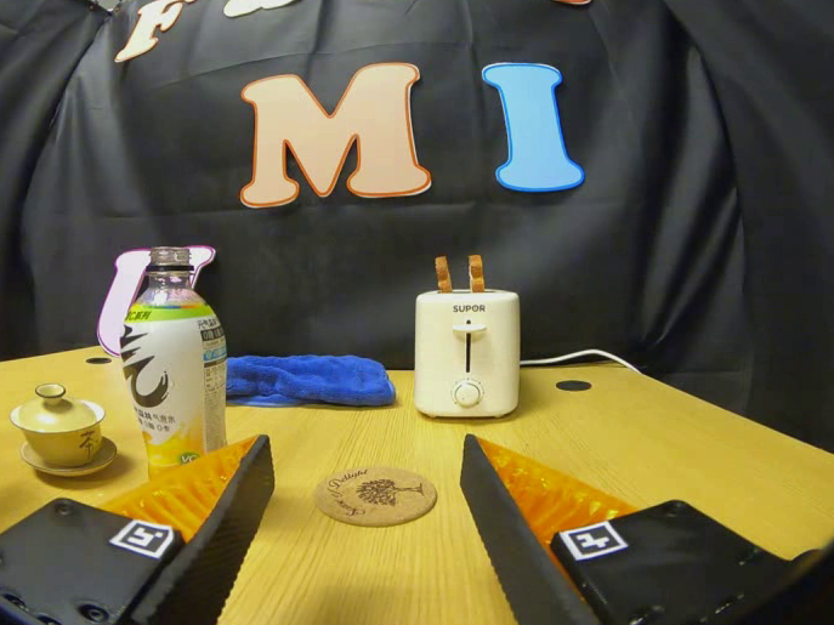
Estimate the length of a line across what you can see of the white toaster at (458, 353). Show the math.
Physical size ≈ 12.0 cm
Opposite edges: (415, 353), (518, 353)
Size in pixels = 518 − 415 = 103 px
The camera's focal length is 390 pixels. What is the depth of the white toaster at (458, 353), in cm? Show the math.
Distance from the camera = focal length × physical size / size in pixels = 390 × 12.0 / 103 = 45.4 cm
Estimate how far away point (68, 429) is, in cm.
20.3
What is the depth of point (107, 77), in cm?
85.7
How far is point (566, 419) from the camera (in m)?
0.392
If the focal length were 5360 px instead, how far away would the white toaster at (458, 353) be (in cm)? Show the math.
Distance from the camera = focal length × physical size / size in pixels = 5360 × 12.0 / 103 = 624.5 cm
